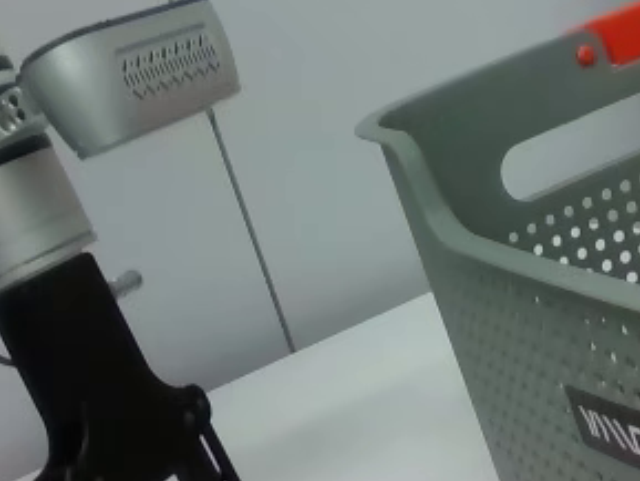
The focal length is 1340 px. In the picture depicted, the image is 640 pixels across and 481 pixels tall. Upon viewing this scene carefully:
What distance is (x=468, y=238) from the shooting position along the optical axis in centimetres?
47.6

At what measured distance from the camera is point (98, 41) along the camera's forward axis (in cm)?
53.0

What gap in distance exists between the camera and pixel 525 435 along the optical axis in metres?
0.512

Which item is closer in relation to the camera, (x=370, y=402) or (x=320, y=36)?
(x=370, y=402)

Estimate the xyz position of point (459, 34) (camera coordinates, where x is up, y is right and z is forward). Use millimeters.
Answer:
(148, 100, 957)

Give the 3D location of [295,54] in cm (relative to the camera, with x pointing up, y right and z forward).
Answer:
(12.9, -1.7, 92.3)

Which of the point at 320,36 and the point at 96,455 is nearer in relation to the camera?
the point at 96,455

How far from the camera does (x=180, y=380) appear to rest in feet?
3.088

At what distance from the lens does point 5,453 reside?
35.78 inches

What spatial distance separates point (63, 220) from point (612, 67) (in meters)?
0.257

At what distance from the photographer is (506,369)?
0.503 metres

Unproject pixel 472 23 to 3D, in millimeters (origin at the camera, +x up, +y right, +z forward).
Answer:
(156, 110, 959)

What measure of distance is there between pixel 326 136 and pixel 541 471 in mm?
465

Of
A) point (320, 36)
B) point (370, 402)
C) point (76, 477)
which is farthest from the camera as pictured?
point (320, 36)

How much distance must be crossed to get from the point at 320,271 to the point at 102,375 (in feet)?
1.421

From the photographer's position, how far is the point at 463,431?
718 millimetres

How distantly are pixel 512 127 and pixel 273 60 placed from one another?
35.1 cm

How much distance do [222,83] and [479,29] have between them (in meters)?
0.429

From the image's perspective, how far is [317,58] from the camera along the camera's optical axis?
92.9cm

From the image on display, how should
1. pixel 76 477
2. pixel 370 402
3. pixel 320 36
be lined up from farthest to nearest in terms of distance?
1. pixel 320 36
2. pixel 370 402
3. pixel 76 477

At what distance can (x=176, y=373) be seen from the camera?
0.939 meters

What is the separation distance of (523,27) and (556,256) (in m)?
0.393
